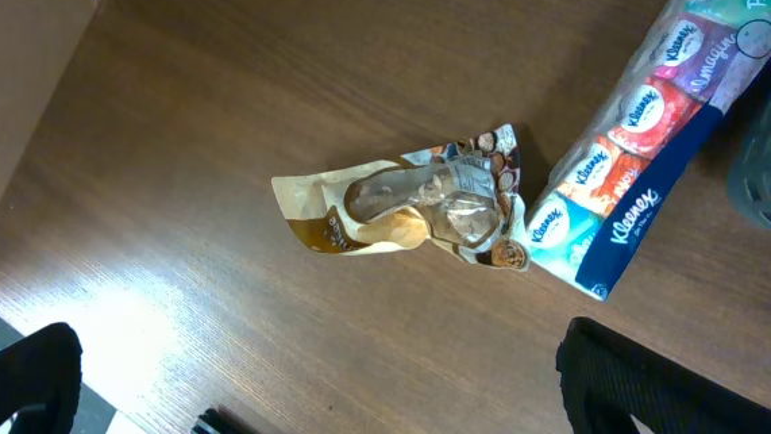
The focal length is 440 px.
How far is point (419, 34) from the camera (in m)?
0.43
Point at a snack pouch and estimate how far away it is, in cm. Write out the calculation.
Position in the image: (436, 195)
Opposite edges: (305, 245), (518, 196)
Size in pixels = sqrt((518 - 305)^2 + (245 - 196)^2) = 219 px
Actual size: about 18.0 cm
Depth = focal length * actual size / size in pixels = 440 * 18.0 / 219 = 36.2 cm
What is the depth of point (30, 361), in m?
0.08
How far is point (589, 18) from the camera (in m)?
0.40
